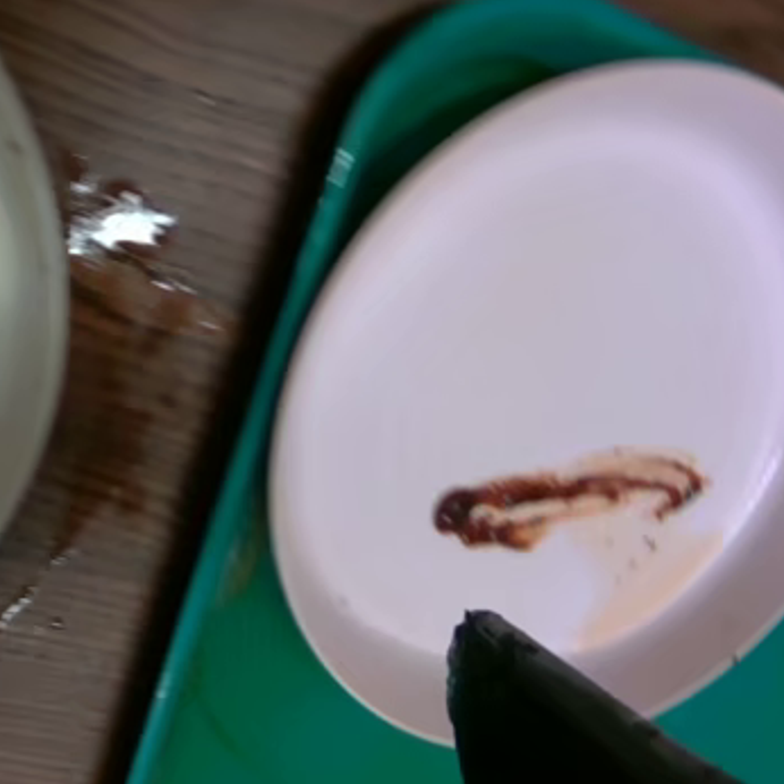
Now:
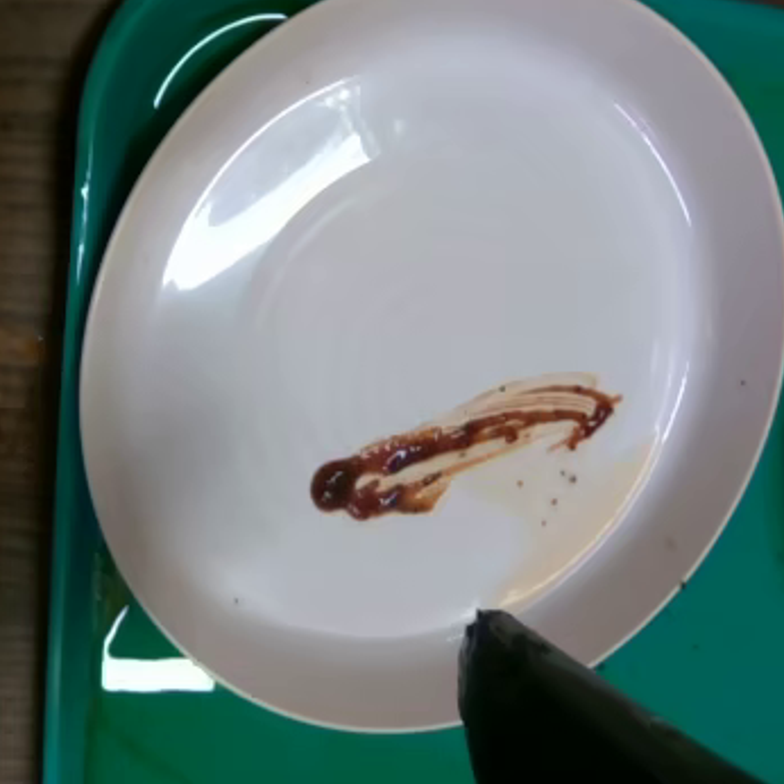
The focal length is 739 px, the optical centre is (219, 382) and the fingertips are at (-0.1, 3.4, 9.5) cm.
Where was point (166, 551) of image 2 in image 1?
[306, 542]
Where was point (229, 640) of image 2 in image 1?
[345, 634]
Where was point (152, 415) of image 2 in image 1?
[323, 415]
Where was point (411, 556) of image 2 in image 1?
[503, 587]
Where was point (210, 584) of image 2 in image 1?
[329, 580]
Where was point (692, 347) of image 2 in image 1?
[783, 448]
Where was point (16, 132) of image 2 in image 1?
[263, 128]
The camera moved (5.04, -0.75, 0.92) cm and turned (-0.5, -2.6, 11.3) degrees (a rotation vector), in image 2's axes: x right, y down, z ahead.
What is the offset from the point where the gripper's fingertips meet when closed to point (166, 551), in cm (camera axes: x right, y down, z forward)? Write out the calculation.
In image 1: (306, 542)
Lens distortion: small
Corrected for the turn = (306, 542) rotated by (0.5, 2.6, -11.3) degrees = (369, 513)
Parallax in x = 369 - 166 = 203 px
Pixels from centre = 369 - 219 = 150 px
Depth = (focal length × move right - pixels from centre × move ahead) / parallax = (739 × 5.04 - 150 × 0.92) / 203 = (3724.56 - 138) / 203 = 3586.56 / 203 = 17.7 cm
Right of the camera = (x - centre x) × depth / focal length = (166 - 219) × 17.7 / 739 = -1.3 cm
Down from the camera = (y - centre y) × depth / focal length = (551 - 382) × 17.7 / 739 = 4.0 cm
Offset = (right, down, depth) - fingertips = (-1.3, 4.0, 17.7) - (-0.1, 3.4, 9.5) = (-1.2, 0.6, 8.2) cm
Would the fingertips close on that exact spot? no
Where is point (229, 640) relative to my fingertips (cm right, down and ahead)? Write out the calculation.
In image 1: (345, 634)
Lens distortion: small
Corrected for the turn = (345, 634) rotated by (0.5, 2.6, -11.3) degrees = (426, 596)
Parallax in x = 426 - 229 = 197 px
Pixels from centre = 426 - 219 = 207 px
Depth = (focal length × move right - pixels from centre × move ahead) / parallax = (739 × 5.04 - 207 × 0.92) / 197 = (3724.56 - 190.44) / 197 = 3534.12 / 197 = 17.9 cm
Right of the camera = (x - centre x) × depth / focal length = (229 - 219) × 17.9 / 739 = 0.2 cm
Down from the camera = (y - centre y) × depth / focal length = (640 - 382) × 17.9 / 739 = 6.2 cm
Offset = (right, down, depth) - fingertips = (0.2, 6.2, 17.9) - (-0.1, 3.4, 9.5) = (0.3, 2.8, 8.4) cm
Would the fingertips close on that exact spot? no
